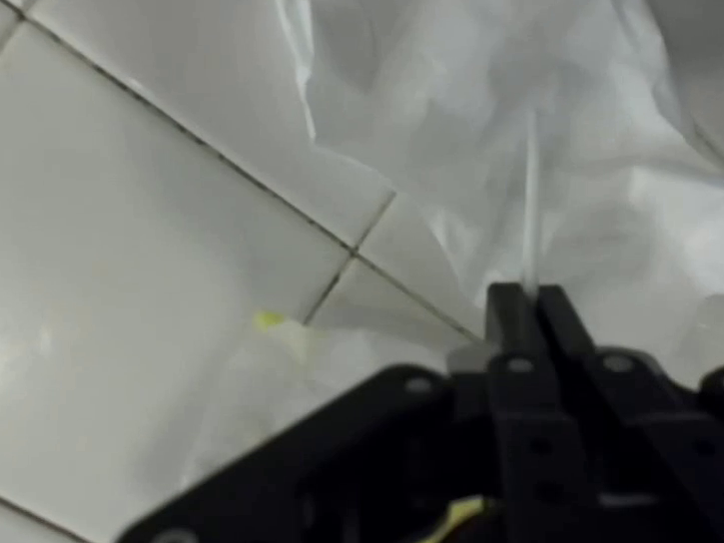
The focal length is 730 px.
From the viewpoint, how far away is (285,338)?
0.732 feet

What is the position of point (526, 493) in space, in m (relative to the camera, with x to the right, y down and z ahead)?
(0.020, 0.027, 0.088)

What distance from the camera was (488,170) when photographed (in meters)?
0.23

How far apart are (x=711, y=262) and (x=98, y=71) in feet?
0.69

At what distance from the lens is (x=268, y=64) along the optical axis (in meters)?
0.21

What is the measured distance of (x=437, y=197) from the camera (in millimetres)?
215

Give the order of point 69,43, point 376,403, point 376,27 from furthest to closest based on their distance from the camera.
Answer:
point 376,27 → point 69,43 → point 376,403

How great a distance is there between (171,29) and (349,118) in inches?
2.15

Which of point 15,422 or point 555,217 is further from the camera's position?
point 555,217

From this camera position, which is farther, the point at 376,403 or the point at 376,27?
the point at 376,27

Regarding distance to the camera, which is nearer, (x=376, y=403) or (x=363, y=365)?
(x=376, y=403)

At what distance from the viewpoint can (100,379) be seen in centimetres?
20.9

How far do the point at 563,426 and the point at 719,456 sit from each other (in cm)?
2.0

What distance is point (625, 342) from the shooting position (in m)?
0.26

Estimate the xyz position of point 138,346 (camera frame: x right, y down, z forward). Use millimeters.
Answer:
(-63, 21, 211)

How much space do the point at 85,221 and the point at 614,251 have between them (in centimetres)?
16.8

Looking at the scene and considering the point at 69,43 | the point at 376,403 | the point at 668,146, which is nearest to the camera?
the point at 376,403

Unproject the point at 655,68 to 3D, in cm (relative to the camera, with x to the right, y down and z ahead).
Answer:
(9.7, -6.7, 23.7)

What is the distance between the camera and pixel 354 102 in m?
0.22

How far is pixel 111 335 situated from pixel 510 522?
153 millimetres

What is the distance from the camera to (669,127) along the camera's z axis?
24.2 cm

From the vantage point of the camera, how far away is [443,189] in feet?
0.71

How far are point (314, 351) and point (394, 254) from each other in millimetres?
40
